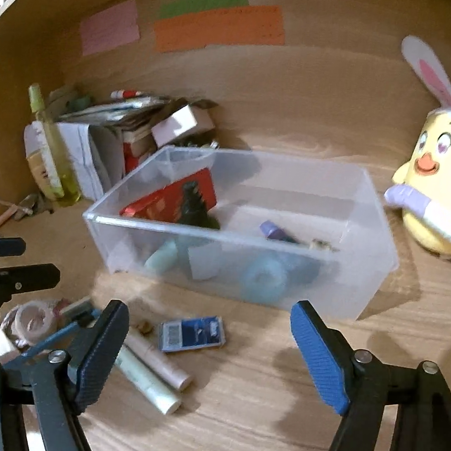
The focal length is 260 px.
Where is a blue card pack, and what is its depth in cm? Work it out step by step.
Location: (192, 332)
Edges: (157, 338), (224, 330)
Span in pixels = sqrt((224 - 157)^2 + (338 - 330)^2) = 67 px
Actual span: about 5.4 cm
Distance from the camera = focal length * actual span / span in pixels = 260 * 5.4 / 67 = 21.0 cm
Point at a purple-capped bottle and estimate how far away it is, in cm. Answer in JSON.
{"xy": [275, 231], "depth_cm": 25.6}
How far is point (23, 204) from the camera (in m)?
0.402
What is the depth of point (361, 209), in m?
0.243
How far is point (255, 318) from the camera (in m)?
0.207
